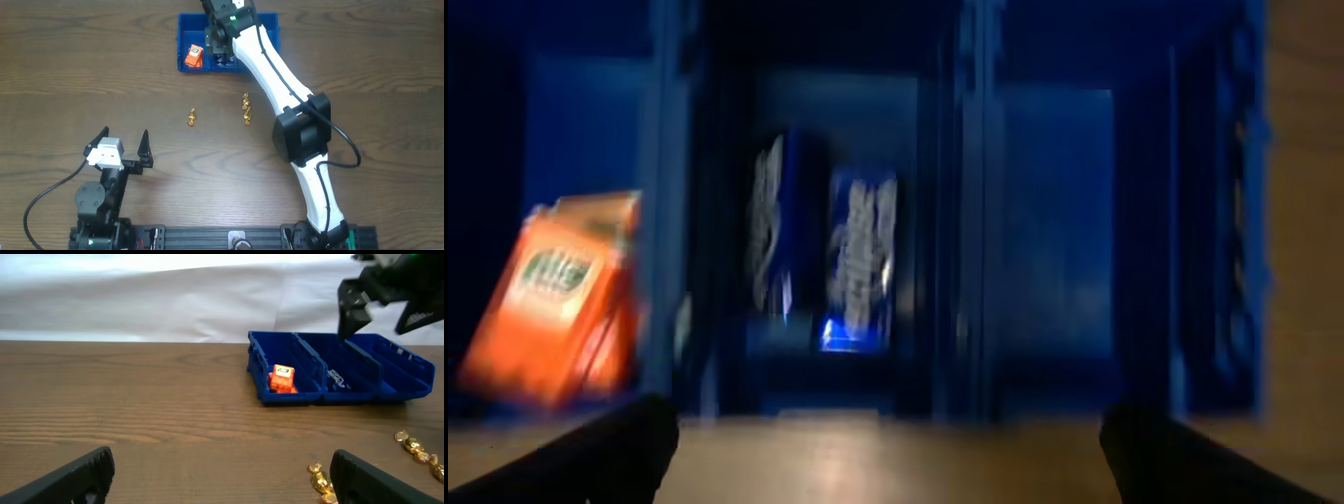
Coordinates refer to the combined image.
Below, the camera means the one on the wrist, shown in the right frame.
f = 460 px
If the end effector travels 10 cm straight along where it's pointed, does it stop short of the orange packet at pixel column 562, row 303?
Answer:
Nope
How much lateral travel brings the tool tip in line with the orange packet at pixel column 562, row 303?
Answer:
Left 12.1 cm
